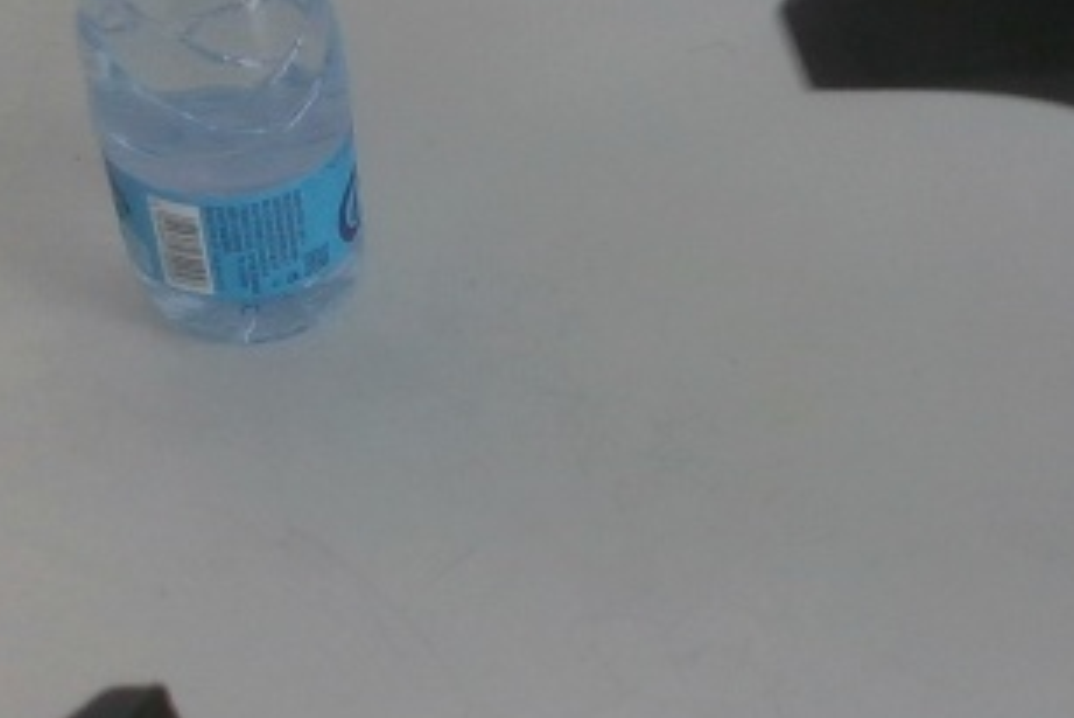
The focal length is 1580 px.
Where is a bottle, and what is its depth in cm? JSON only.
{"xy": [204, 8], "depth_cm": 37.7}
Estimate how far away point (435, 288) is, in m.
0.473
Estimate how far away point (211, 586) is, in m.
0.398
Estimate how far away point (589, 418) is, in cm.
44.1
